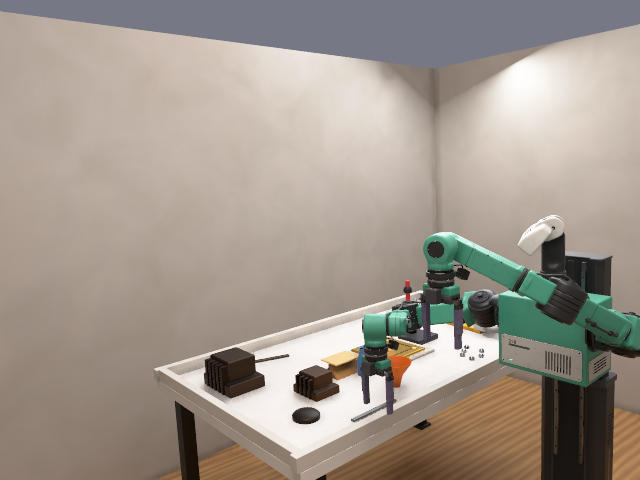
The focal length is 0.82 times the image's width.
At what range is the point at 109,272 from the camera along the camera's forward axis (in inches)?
96.12

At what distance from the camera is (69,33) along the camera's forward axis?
225.8 cm

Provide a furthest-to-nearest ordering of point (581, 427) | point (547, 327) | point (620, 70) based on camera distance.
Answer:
point (620, 70), point (581, 427), point (547, 327)

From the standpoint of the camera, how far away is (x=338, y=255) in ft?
11.07

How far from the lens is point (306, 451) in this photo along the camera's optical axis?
1385 millimetres

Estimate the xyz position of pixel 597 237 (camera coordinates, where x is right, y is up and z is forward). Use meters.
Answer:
(1.653, 0.015, 3.131)

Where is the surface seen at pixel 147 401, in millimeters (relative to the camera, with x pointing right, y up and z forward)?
(-856, -801, 2608)

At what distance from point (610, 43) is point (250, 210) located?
2.22m

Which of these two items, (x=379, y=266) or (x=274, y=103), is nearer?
(x=274, y=103)

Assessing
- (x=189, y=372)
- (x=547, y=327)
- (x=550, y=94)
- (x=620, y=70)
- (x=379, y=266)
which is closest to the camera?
(x=547, y=327)

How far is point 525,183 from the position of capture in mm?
3432

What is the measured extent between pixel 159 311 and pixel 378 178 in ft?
5.61

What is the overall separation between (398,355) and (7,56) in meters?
1.98

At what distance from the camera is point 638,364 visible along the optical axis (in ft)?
10.00

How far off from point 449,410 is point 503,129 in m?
1.85

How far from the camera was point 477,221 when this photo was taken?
3.74 m

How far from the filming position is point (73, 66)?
2278 millimetres

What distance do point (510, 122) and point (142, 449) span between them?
2925 millimetres

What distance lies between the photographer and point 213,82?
106.92 inches

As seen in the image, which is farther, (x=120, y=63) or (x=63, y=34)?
(x=120, y=63)

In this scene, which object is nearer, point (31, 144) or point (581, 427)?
point (581, 427)

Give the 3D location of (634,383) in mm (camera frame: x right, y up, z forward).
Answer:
(1840, -840, 3077)

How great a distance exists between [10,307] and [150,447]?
984mm
